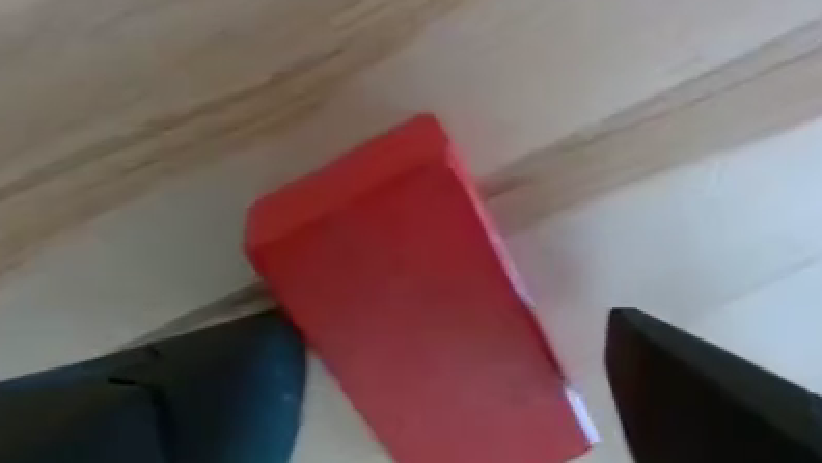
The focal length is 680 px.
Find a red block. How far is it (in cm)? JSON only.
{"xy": [420, 333], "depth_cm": 9.7}
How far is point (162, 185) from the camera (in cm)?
9.8
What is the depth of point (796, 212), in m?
0.116
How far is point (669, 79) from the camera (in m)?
0.101
